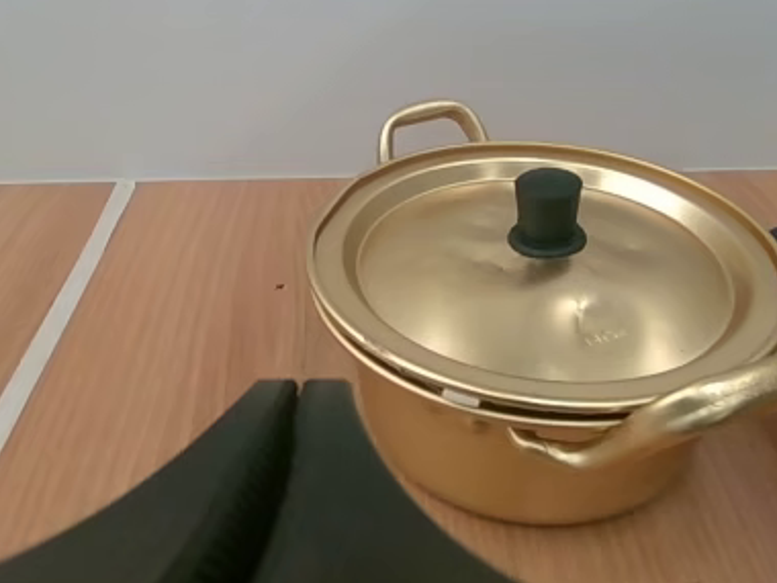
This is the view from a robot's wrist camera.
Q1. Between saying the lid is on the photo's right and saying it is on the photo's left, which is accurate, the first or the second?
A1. the first

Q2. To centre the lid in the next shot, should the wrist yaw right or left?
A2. right

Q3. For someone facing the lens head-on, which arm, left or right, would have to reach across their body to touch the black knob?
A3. right

